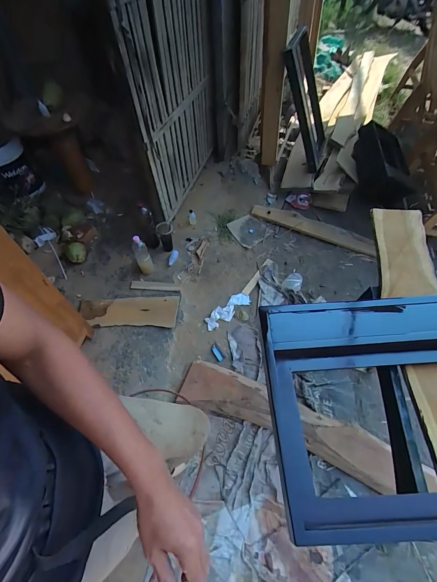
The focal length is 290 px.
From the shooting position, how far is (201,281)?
64.58 inches

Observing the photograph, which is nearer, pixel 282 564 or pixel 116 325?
pixel 282 564

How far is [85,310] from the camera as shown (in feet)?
4.81

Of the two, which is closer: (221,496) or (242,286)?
(221,496)

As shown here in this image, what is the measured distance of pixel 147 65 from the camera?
48.58 inches

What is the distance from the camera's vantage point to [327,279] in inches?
70.07

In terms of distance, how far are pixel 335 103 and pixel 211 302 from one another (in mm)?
2005

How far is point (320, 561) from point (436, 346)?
3.027 feet

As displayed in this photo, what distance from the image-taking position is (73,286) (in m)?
1.61

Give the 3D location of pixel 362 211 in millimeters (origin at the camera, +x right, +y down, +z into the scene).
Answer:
(886, -492, 1768)

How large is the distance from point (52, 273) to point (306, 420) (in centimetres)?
151.2

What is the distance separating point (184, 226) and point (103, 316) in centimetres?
72.4

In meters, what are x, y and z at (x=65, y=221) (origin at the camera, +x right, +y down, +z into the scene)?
(-0.967, -0.441, 1.806)

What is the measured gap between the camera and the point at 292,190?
1924mm

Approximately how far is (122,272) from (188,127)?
0.93 m

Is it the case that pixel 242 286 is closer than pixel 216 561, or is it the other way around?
pixel 216 561

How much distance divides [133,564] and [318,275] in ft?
5.36

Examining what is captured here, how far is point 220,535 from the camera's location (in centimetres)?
107.1

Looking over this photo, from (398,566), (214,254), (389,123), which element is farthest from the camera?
(389,123)

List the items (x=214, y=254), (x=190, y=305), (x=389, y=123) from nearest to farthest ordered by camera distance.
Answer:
1. (x=190, y=305)
2. (x=214, y=254)
3. (x=389, y=123)

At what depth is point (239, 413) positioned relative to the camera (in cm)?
128.8

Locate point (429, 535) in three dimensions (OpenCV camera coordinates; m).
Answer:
(0.345, 0.400, 0.467)

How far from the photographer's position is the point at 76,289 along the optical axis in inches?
63.01
